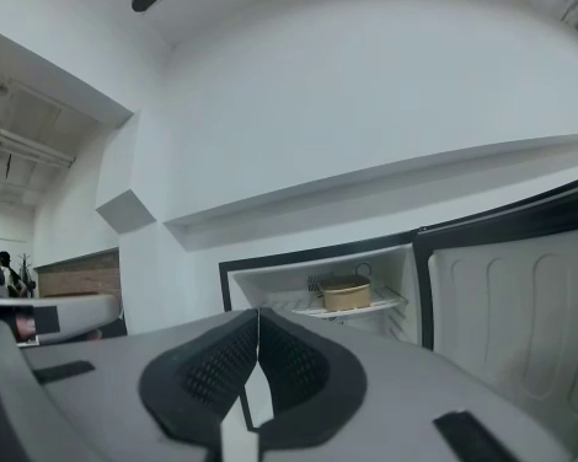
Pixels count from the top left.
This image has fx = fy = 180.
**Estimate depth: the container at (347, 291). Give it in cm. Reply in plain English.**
Measured from the camera, the container at (347, 291) is 37.4 centimeters away.

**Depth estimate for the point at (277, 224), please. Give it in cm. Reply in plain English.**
Measured from the camera, the point at (277, 224) is 82.9 centimeters away.

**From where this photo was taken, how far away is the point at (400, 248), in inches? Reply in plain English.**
The distance from the camera to the point at (400, 248) is 13.1 inches.

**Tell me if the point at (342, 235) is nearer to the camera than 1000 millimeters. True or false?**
True

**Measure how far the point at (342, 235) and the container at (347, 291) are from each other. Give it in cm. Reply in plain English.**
In the real scene, the point at (342, 235) and the container at (347, 291) are separated by 42.3 centimeters, point to point.

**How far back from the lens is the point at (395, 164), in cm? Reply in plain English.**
The point at (395, 164) has a depth from the camera of 61.6 centimeters.

